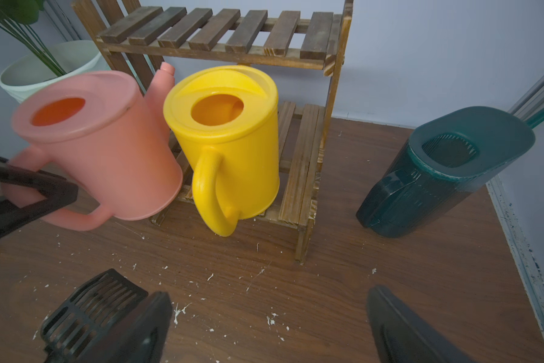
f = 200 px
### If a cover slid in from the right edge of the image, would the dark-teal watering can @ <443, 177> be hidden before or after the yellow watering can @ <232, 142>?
before

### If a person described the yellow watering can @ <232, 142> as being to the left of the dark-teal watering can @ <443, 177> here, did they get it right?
yes

